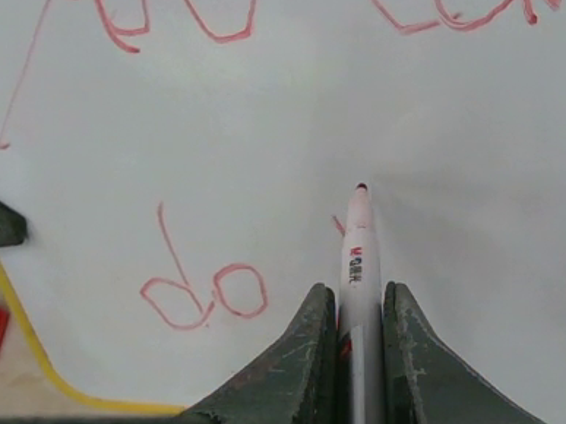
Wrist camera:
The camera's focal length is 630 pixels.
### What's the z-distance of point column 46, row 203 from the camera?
26.4 cm.

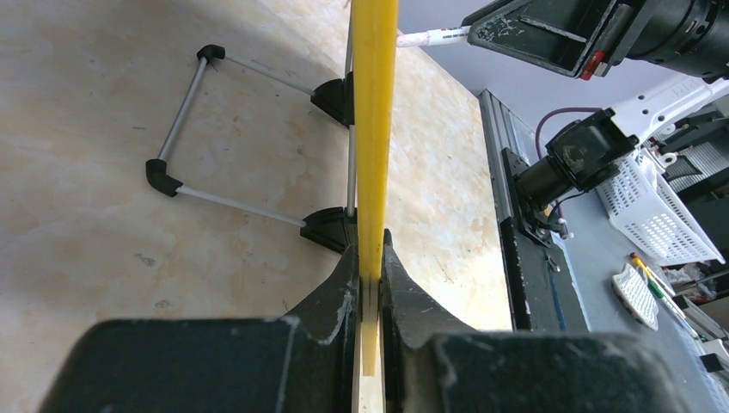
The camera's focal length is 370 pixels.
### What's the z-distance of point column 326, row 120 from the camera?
36.6 cm.

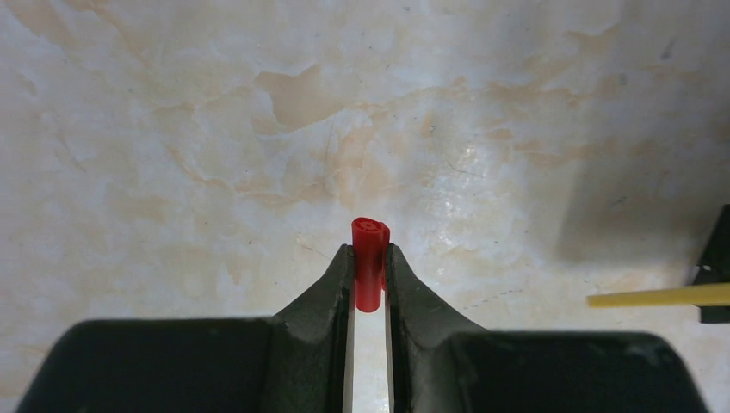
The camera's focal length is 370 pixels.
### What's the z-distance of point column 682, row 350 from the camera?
26.0 cm.

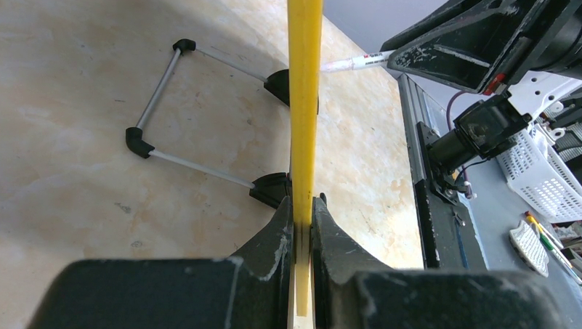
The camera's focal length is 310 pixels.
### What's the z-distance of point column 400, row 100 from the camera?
69.5 cm.

